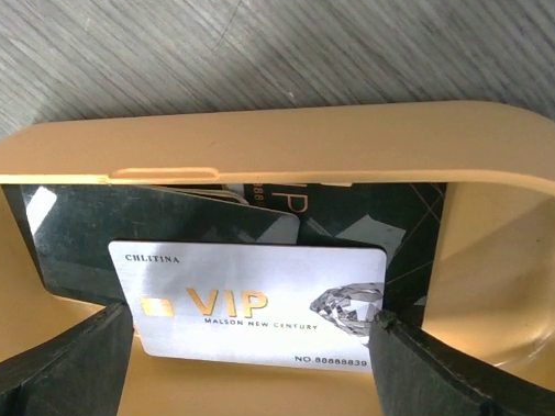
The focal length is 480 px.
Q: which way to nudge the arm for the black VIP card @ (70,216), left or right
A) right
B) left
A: B
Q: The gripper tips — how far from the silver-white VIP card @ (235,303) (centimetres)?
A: 0.6 cm.
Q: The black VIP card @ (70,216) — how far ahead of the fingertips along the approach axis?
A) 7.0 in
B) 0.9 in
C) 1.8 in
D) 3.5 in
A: B
